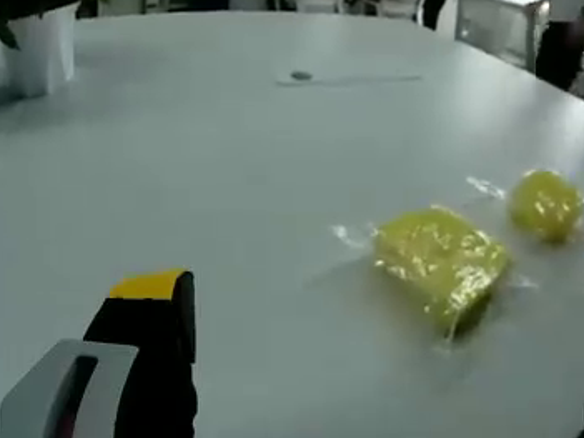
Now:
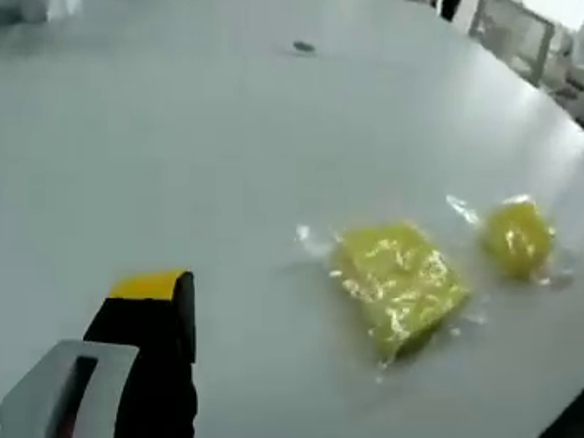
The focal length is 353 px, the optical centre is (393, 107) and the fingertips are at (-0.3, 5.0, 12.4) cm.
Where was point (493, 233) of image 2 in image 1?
[522, 205]
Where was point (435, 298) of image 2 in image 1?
[481, 270]
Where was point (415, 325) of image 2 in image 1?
[468, 296]
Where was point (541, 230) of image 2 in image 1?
[568, 194]
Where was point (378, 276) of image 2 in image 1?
[423, 258]
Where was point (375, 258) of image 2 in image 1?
[416, 242]
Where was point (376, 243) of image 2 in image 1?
[414, 229]
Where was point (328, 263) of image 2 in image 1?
[371, 256]
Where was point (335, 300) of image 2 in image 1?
[382, 289]
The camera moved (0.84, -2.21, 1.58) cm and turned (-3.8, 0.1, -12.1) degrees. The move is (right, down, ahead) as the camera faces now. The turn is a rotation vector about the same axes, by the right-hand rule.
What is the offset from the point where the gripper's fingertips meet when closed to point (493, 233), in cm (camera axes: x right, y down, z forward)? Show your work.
In image 1: (522, 205)
Lens distortion: significant, but it mostly cancels in the depth
Without the rotation = (522, 205) rotated by (3.8, -0.1, 12.1) degrees = (498, 204)
Disparity in y = 204 - 233 = -29 px
Pixels from centre = 204 - 107 = 97 px
Depth = (focal length * move down - pixels from centre * move ahead) / disparity = (353 * (-2.21) - 97 * 1.58) / (-29) = (-780.13 - 153.26) / (-29) = -933.39 / (-29) = 32.2 cm
Right of the camera ≈ 9.8 cm
Down from the camera ≈ 12.4 cm
From the fingertips = (right, down, depth) - fingertips = (9.8, 12.4, 32.2) - (-0.3, 5.0, 12.4) = (10.1, 7.4, 19.8) cm
Would the fingertips close on that exact spot? no
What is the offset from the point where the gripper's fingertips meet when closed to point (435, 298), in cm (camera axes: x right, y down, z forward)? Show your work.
In image 1: (481, 270)
Lens distortion: too large to triangulate
Depth ≈ 21.5 cm
Right of the camera ≈ 2.8 cm
Down from the camera ≈ 13.0 cm
From the fingertips = (right, down, depth) - fingertips = (2.8, 13.0, 21.5) - (-0.3, 5.0, 12.4) = (3.1, 8.0, 9.1) cm
Would the fingertips close on that exact spot? no
